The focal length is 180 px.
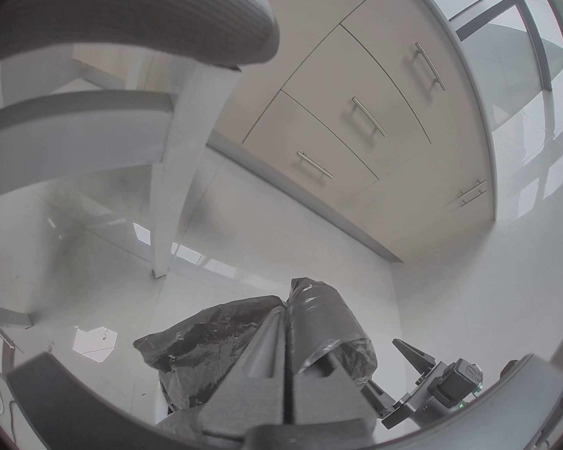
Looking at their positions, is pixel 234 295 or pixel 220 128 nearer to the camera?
pixel 234 295

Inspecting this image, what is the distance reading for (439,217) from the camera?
0.678 m

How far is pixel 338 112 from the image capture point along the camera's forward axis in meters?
0.422

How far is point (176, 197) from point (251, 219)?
17.50 inches

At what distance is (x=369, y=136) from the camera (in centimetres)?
46.2

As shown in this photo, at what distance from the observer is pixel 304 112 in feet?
1.431

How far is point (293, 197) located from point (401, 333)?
1062mm

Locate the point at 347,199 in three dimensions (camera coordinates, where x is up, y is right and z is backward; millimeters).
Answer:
(103, 265, -677)

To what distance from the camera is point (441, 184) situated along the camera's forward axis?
535 mm

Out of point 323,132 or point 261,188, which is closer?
point 323,132

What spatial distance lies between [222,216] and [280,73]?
1.408ft

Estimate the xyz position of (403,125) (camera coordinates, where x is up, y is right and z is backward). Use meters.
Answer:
(0.293, 0.361, -0.408)

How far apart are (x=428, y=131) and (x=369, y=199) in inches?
13.30

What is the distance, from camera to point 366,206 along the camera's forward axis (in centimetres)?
69.6

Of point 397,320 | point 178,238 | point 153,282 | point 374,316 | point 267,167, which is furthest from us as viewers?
point 397,320

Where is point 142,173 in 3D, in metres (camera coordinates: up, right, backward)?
(0.141, -0.390, -0.404)

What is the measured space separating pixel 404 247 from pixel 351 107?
873 mm

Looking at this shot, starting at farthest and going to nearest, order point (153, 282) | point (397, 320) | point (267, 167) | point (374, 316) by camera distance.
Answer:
point (397, 320) > point (374, 316) > point (267, 167) > point (153, 282)

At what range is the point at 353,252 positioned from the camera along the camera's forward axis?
900mm

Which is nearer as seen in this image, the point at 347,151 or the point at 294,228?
the point at 347,151

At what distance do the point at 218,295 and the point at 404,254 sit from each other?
1.100m

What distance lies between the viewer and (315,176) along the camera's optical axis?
610mm

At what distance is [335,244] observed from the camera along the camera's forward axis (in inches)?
32.54
